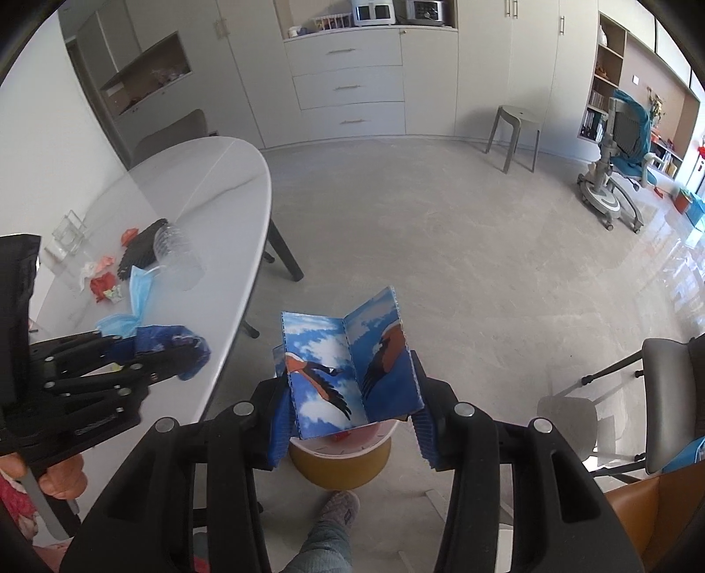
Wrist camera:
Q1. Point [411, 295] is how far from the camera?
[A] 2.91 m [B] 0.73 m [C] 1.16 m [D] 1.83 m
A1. C

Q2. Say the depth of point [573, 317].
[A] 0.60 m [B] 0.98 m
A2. B

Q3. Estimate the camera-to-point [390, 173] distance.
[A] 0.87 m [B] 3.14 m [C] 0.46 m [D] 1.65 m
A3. D

